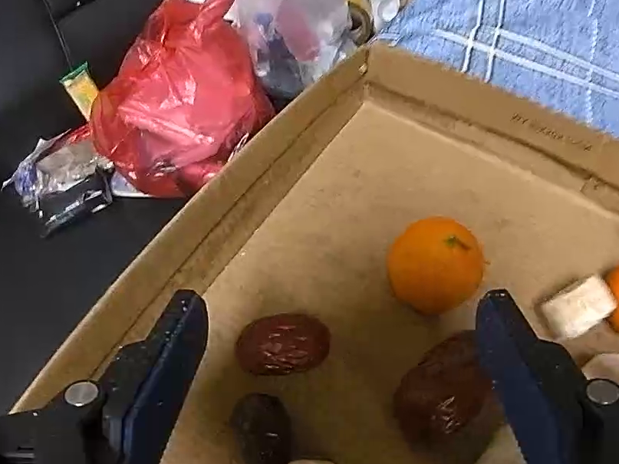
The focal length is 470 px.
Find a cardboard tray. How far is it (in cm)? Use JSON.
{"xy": [537, 146], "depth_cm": 22.0}
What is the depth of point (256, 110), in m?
0.62
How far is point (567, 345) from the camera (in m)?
0.17
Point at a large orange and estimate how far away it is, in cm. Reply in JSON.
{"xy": [435, 265], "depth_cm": 15.9}
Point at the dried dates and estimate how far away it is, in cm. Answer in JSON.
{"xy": [284, 343], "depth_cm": 14.8}
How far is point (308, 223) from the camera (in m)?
0.20
